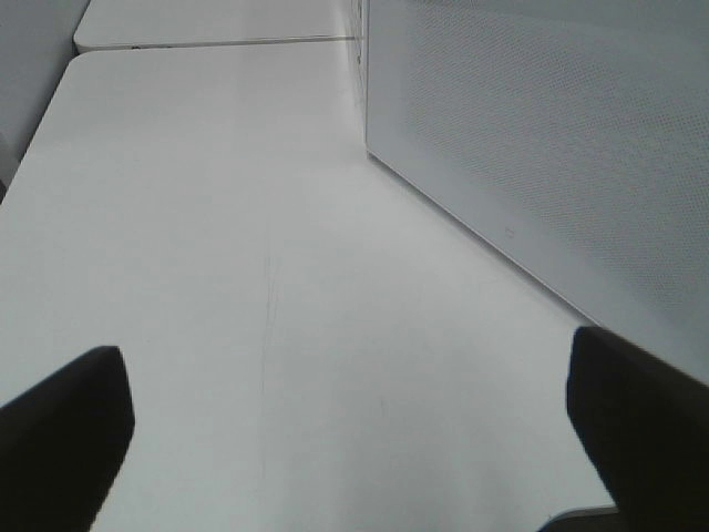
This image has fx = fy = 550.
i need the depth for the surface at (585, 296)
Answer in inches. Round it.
16 in

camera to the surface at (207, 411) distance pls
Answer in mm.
377 mm

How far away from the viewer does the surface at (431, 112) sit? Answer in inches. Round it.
17 in

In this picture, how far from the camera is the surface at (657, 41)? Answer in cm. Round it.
28 cm

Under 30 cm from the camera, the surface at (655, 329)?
no

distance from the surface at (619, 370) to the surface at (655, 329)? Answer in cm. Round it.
31 cm

